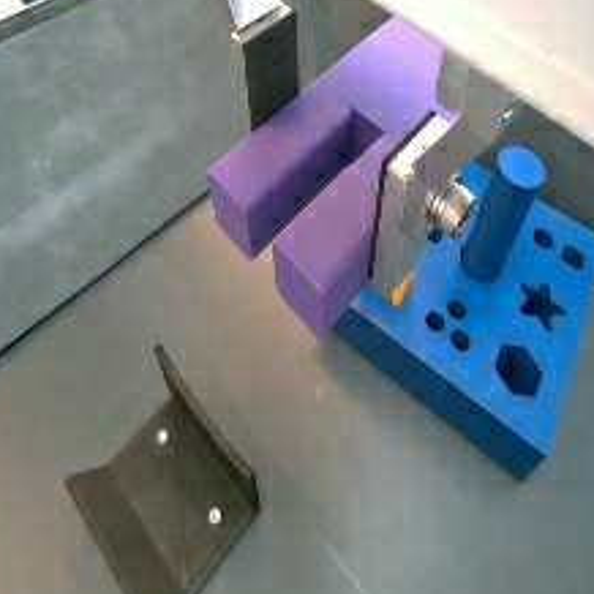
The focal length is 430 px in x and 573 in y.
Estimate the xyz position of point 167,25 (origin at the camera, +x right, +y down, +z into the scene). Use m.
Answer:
(-0.161, -0.253, 0.523)

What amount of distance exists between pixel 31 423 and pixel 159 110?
29.5 cm

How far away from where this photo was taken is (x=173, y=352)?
44.7cm

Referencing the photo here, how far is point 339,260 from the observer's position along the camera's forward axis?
11.5 cm

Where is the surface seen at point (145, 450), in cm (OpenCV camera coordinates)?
(-13.8, 10.6, 39.3)

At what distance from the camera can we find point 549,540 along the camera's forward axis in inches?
14.53

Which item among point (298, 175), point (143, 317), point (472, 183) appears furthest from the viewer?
point (472, 183)

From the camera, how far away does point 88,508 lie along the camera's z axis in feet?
1.128

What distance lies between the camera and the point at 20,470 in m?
0.391

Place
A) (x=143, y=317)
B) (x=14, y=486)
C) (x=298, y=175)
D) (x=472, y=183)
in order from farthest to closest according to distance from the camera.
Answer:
1. (x=472, y=183)
2. (x=143, y=317)
3. (x=14, y=486)
4. (x=298, y=175)

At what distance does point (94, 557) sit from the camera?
360 millimetres

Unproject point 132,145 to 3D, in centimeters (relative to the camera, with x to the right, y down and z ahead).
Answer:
(-19.4, -13.4, 50.0)

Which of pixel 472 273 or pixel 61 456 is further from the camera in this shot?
pixel 472 273

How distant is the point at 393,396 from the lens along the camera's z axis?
429 millimetres

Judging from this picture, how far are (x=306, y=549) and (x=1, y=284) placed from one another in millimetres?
361

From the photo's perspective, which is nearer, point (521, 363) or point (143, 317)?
point (521, 363)

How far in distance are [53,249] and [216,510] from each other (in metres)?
0.277

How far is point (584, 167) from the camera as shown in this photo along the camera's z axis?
469 mm

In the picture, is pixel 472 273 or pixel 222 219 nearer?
pixel 222 219

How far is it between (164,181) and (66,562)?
1.039 feet

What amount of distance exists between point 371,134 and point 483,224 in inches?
11.77

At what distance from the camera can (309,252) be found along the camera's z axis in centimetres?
11.7

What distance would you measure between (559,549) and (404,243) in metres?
0.366
